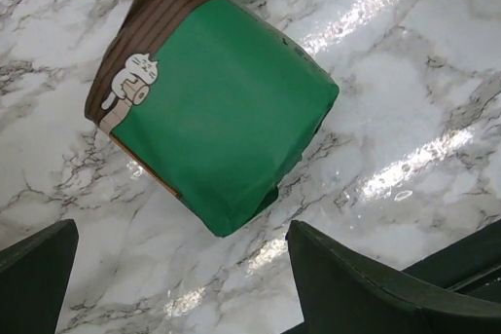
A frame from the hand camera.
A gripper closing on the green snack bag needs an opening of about 11.5 centimetres.
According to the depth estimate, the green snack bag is 19.4 centimetres from the camera.
